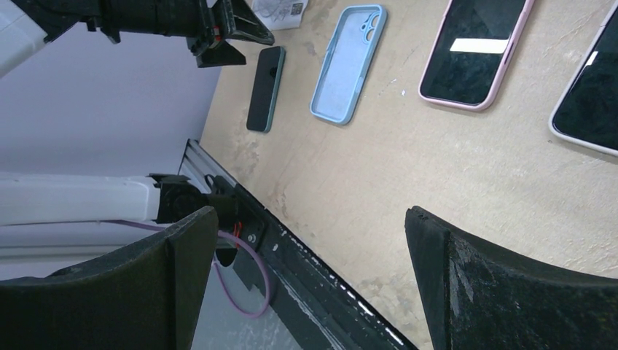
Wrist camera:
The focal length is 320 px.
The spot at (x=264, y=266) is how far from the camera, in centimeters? 48.9 centimeters
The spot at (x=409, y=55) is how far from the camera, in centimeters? 35.6 centimeters
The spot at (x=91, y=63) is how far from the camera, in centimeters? 58.9 centimeters
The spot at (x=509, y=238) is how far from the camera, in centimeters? 26.6 centimeters
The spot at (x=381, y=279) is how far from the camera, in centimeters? 35.2 centimeters
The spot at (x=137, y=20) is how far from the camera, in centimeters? 38.3 centimeters
